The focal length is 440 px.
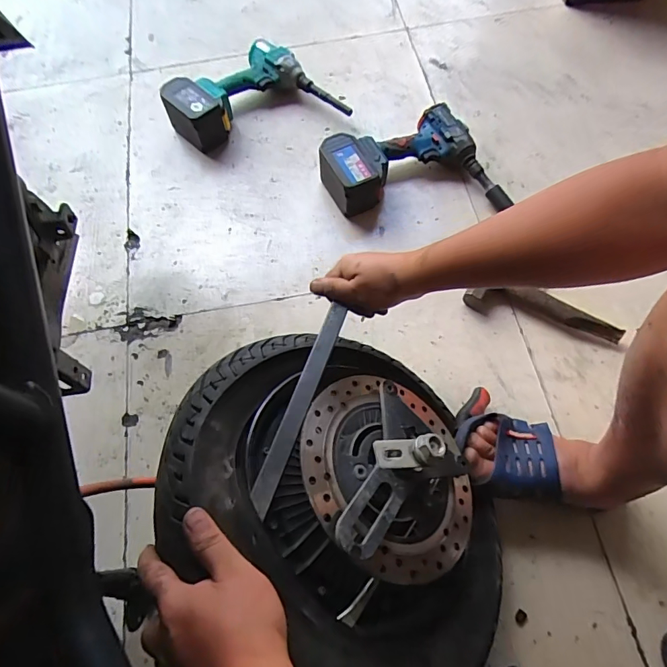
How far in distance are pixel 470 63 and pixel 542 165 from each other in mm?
300

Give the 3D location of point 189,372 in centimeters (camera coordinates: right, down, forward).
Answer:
(-21.5, 5.8, 65.2)

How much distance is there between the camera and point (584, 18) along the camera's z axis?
35.86 inches

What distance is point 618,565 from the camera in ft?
1.75

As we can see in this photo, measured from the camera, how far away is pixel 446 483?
43.6 centimetres

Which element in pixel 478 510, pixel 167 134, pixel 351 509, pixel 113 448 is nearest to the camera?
pixel 351 509

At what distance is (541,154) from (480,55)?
295 mm

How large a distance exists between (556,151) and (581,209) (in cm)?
50.4

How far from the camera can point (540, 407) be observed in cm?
61.2

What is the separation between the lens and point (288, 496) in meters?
0.40

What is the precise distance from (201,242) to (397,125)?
1.392 feet

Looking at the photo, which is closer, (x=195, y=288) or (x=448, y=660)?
(x=448, y=660)

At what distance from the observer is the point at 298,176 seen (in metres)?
0.78

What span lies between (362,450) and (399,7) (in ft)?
3.15

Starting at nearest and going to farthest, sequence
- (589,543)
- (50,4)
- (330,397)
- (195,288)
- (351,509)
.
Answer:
(351,509) < (330,397) < (589,543) < (195,288) < (50,4)

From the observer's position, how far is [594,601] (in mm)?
519

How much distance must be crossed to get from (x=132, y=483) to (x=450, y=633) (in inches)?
12.55

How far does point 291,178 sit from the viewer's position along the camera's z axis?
2.573 ft

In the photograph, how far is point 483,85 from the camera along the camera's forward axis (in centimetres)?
86.0

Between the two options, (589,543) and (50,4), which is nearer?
(589,543)

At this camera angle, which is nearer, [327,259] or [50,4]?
[327,259]

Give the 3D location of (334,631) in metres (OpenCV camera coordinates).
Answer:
(0.001, 0.231, 0.341)

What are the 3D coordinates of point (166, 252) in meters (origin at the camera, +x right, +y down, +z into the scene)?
(-0.279, -0.135, 0.732)
